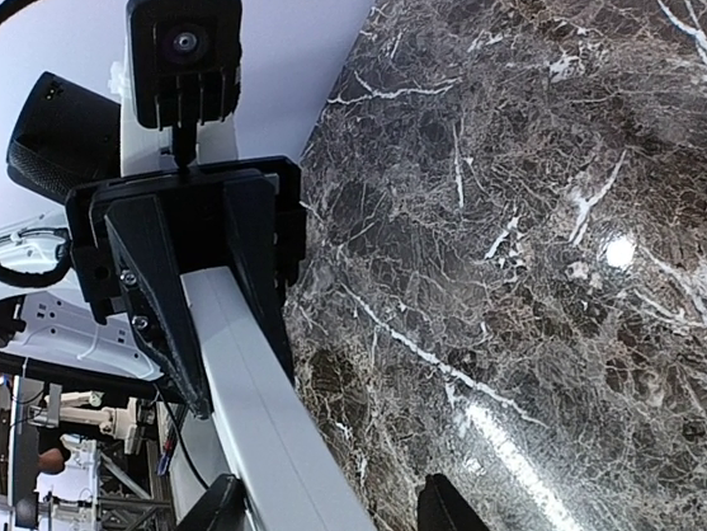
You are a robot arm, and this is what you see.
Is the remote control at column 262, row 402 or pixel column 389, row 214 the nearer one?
The remote control at column 262, row 402 is the nearer one.
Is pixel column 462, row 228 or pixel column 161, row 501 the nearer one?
Pixel column 462, row 228 is the nearer one.
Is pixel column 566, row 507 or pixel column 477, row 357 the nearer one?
Pixel column 566, row 507 is the nearer one.
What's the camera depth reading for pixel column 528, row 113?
The camera is 0.308 m from pixel column 528, row 113.
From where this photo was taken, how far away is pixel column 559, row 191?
That's 0.274 m.
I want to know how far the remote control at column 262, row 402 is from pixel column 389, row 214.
Approximately 0.349 m.
